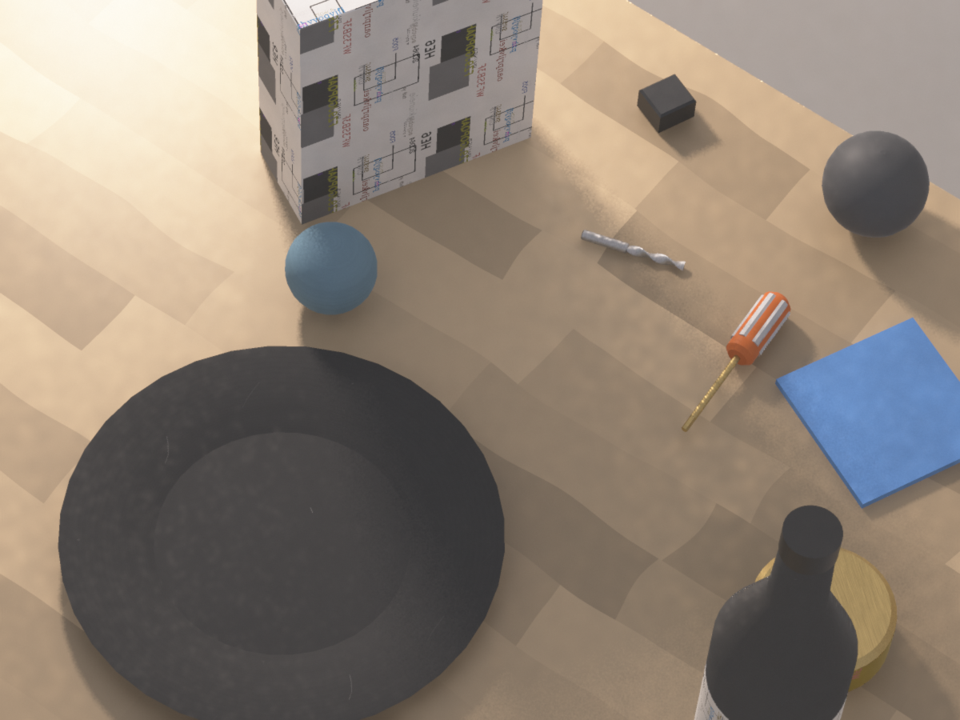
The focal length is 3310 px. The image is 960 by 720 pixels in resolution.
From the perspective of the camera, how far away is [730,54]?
8.478 ft

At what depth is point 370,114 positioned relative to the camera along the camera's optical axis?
2.012 meters

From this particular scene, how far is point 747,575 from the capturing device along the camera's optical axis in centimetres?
195.0

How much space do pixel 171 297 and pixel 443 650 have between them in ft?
0.990

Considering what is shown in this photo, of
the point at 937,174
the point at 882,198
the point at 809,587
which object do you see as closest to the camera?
the point at 809,587

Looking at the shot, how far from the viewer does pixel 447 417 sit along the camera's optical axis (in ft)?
6.510

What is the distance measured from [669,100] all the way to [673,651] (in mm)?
388

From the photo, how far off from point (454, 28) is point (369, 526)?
0.302 metres

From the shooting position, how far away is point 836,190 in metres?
2.048

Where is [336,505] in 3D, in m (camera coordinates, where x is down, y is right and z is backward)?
(0.086, -0.085, -1.960)

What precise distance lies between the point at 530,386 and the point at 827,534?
427 millimetres

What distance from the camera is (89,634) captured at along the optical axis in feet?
6.217

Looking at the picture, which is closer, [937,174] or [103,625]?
[103,625]

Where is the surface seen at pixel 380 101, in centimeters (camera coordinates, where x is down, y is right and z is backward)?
(-15.7, -6.0, -200.6)

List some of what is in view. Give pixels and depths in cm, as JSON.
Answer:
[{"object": "block", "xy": [666, 103], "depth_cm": 211.3}]

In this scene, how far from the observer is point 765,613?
1672mm

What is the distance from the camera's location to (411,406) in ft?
6.526

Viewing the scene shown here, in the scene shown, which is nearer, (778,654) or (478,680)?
(778,654)
